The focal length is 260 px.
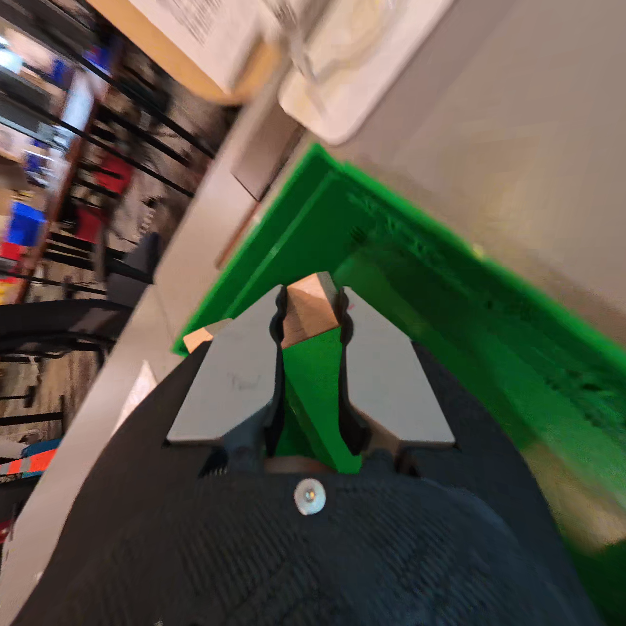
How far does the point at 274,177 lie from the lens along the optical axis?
36.2 centimetres

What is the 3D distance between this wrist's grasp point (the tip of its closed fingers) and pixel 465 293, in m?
0.091

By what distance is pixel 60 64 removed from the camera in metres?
2.489

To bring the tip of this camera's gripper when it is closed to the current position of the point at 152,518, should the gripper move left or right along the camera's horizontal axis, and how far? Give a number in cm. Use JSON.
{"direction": "left", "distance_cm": 2.8}

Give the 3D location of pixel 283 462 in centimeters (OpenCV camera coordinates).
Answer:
(-1.1, 5.3, 9.4)

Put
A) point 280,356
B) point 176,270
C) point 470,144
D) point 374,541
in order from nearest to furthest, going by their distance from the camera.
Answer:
point 374,541 → point 280,356 → point 470,144 → point 176,270

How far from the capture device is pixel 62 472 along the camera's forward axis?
679 millimetres

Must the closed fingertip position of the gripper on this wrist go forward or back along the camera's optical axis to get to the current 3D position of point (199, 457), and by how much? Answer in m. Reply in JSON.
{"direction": "back", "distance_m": 0.093}

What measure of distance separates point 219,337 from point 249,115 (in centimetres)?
46.2

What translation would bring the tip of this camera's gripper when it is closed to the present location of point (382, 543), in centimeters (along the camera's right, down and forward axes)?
(1.2, 5.3, -10.8)

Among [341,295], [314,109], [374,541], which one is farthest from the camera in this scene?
[314,109]

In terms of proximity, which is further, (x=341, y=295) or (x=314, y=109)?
(x=314, y=109)

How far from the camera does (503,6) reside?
21.3cm

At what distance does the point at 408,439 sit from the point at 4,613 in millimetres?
1443

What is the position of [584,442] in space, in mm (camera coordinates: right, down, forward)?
(154, 73, 148)

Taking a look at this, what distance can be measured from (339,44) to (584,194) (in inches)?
12.13

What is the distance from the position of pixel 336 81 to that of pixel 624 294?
0.338m

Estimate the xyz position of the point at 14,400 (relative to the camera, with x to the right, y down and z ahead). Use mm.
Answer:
(-5201, 1530, 4572)

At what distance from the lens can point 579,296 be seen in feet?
0.531

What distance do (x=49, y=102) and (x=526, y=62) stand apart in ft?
6.160

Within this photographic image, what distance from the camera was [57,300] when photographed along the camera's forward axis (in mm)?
934

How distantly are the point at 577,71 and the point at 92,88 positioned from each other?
228.0 centimetres

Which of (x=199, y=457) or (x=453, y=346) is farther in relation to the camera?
(x=453, y=346)

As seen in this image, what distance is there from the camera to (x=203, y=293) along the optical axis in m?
0.418

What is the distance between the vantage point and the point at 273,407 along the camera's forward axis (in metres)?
0.072

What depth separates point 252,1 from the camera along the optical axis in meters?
0.172

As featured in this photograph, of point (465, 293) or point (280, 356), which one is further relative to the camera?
point (465, 293)
